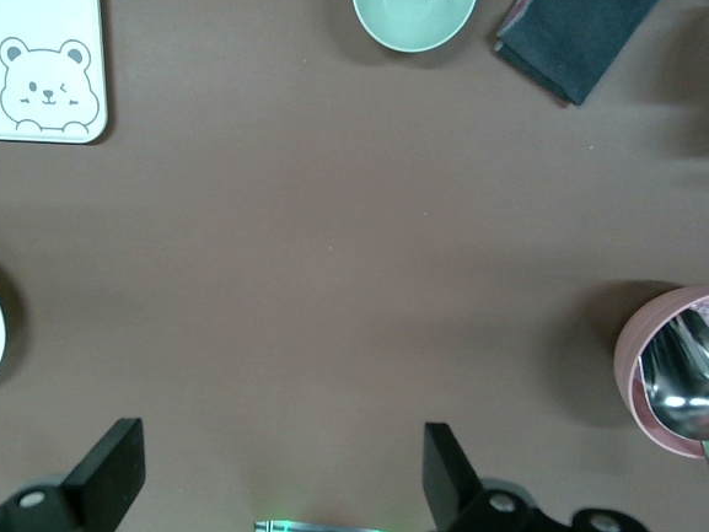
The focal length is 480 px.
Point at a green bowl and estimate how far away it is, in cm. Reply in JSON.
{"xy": [412, 6], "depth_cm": 48.9}
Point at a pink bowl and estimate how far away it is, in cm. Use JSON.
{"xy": [653, 316], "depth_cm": 50.1}
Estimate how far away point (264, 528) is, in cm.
67.6
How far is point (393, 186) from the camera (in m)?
0.547
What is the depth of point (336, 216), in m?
0.559
